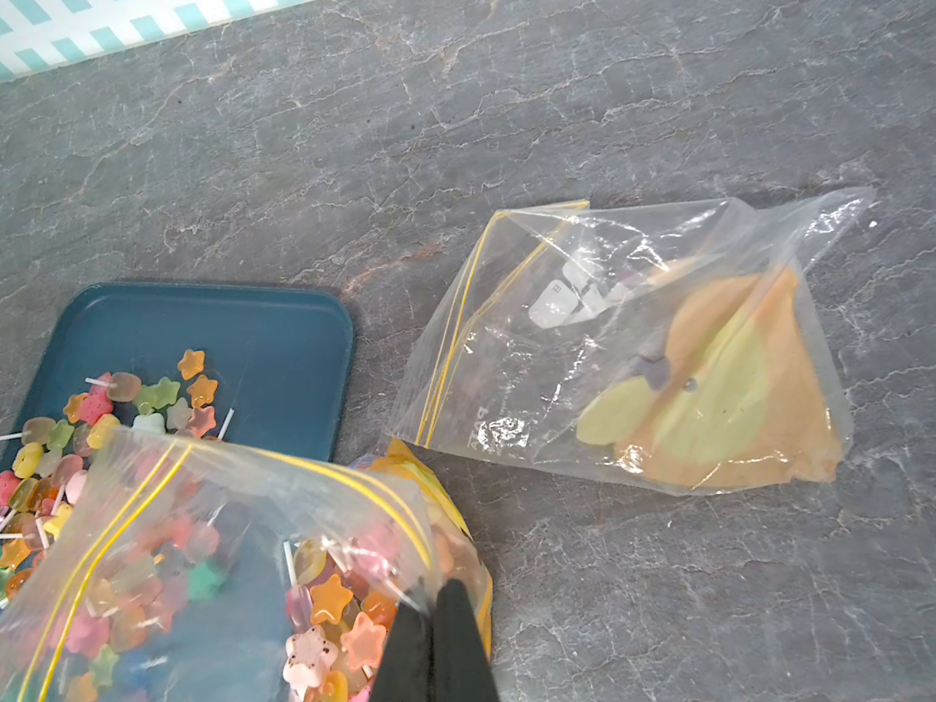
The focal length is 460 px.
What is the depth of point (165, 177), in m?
0.432
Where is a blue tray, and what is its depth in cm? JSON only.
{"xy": [274, 338], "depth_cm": 33.5}
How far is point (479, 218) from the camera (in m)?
0.329
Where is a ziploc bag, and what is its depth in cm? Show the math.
Pixel: (619, 352)
Edges: (625, 208), (639, 485)
Size in pixels = √((639 - 625)² + (485 - 208)²) = 277 px
Real size ≈ 16.3 cm
Depth = focal length × real size / size in pixels = 460 × 16.3 / 277 = 27.1 cm
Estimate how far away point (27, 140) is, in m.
0.514
